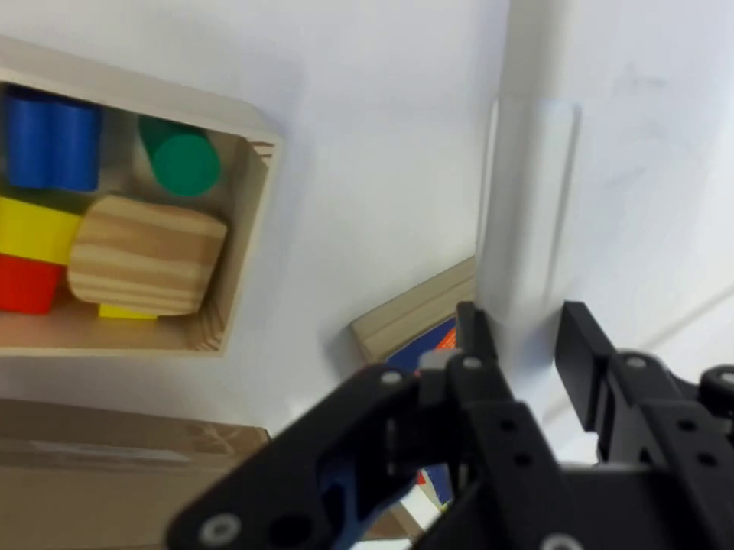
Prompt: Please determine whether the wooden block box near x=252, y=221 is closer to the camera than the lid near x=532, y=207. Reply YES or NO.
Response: NO

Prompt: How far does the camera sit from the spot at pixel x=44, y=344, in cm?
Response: 29 cm.

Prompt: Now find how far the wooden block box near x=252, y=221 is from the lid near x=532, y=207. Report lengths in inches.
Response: ~7 in

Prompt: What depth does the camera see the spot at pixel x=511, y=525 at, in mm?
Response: Around 71 mm.

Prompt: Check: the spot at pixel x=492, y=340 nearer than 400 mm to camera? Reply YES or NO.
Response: YES

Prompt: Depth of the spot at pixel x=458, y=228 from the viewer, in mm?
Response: Depth: 416 mm.

